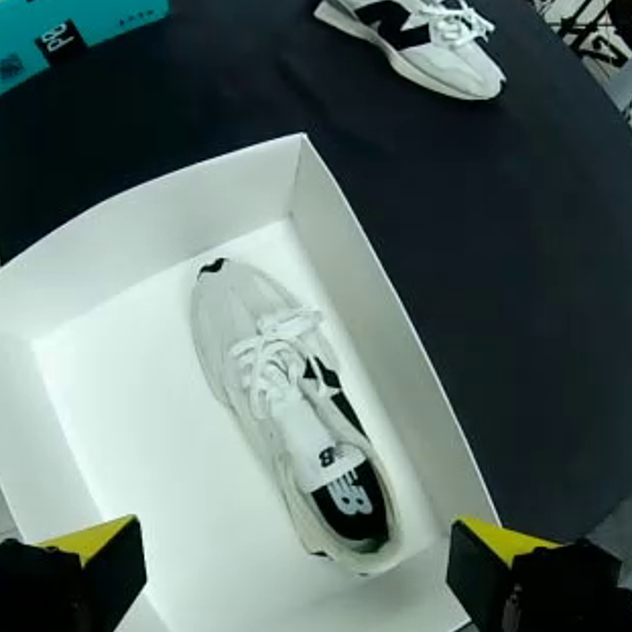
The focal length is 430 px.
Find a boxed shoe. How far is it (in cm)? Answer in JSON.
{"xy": [293, 411], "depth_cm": 31.3}
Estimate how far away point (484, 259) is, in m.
0.442
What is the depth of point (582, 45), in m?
1.080
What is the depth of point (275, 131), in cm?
44.0
